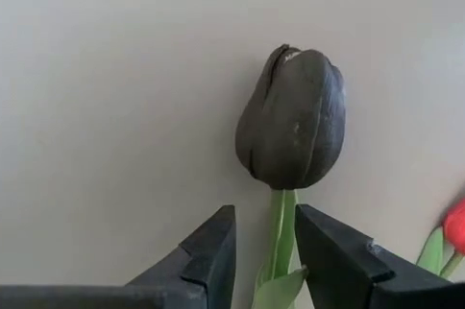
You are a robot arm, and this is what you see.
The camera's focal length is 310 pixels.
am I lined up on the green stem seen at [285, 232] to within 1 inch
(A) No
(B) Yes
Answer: B
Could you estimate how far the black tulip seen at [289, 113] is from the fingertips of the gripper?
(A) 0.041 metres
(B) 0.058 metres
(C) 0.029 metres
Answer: A
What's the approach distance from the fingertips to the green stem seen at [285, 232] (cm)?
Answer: 0.8 centimetres
